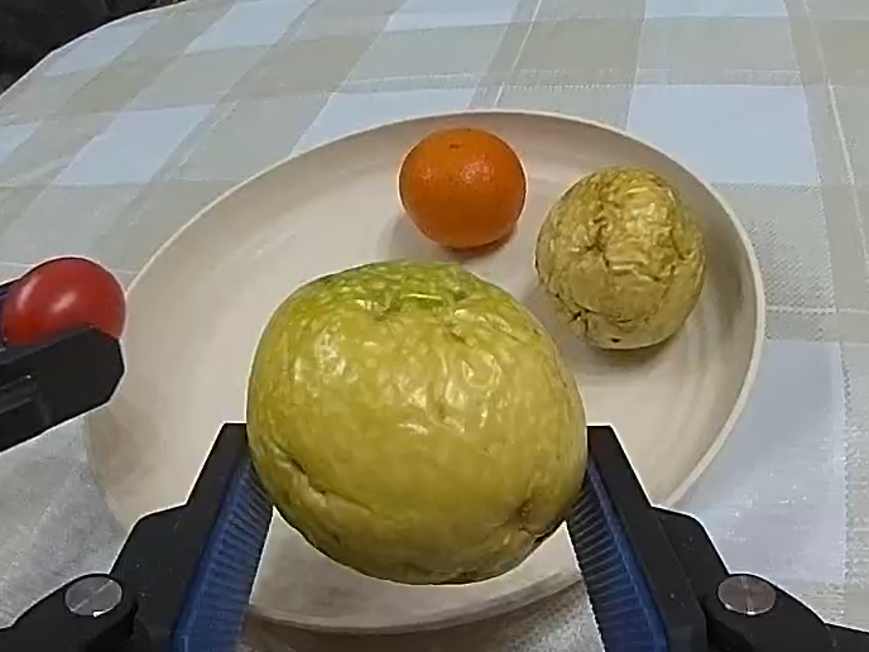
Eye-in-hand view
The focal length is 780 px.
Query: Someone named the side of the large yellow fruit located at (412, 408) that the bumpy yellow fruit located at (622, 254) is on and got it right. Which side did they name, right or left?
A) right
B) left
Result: A
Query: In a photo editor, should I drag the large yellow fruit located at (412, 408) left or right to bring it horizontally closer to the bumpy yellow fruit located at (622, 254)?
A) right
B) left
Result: A
